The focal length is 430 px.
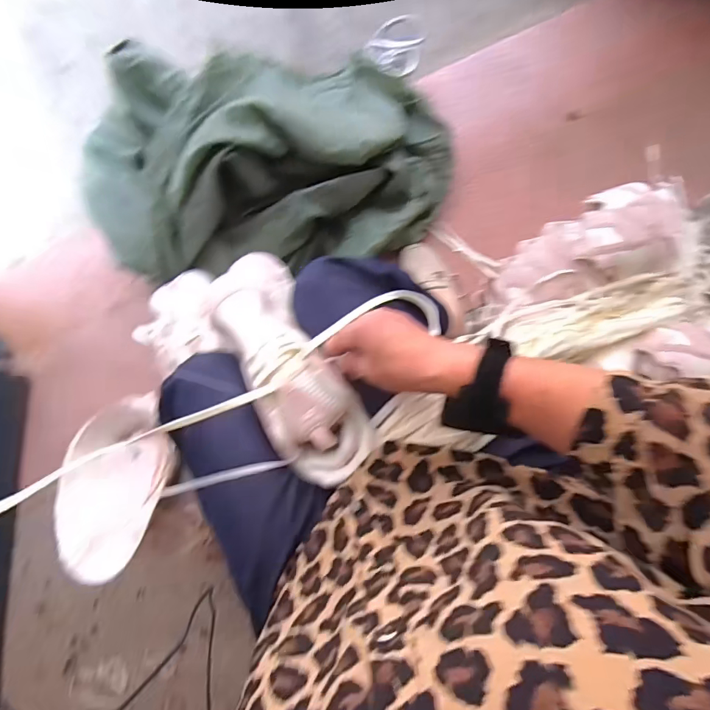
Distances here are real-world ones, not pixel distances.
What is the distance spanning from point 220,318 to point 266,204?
1.181 feet

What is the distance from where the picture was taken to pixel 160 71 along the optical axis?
683 millimetres

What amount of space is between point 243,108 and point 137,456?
1.769 ft

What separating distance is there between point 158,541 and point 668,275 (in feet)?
2.92

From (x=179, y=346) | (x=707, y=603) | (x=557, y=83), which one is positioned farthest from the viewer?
(x=557, y=83)

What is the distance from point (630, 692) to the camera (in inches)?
5.76

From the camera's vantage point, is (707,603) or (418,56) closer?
(707,603)

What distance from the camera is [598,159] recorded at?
1.01 meters

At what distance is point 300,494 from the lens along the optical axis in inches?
17.12

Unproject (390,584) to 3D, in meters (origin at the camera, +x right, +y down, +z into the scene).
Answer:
(0.023, 0.150, 0.280)

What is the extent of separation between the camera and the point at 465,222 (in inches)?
39.80

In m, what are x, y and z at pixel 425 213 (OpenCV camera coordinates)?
(0.137, -0.274, 0.830)

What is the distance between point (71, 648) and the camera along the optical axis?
867 mm

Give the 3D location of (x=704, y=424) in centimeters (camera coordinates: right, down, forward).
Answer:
(18.9, 3.7, 23.2)

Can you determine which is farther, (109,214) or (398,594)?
(109,214)

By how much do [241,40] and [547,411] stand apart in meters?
1.17

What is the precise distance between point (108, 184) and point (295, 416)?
68.6 cm

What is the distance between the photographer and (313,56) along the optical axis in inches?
41.54

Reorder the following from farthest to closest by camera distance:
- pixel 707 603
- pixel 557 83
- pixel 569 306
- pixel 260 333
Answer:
pixel 557 83
pixel 569 306
pixel 260 333
pixel 707 603

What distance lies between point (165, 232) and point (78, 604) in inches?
30.31

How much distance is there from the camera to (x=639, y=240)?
2.186 ft

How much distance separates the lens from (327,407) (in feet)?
1.41

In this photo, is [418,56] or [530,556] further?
[418,56]
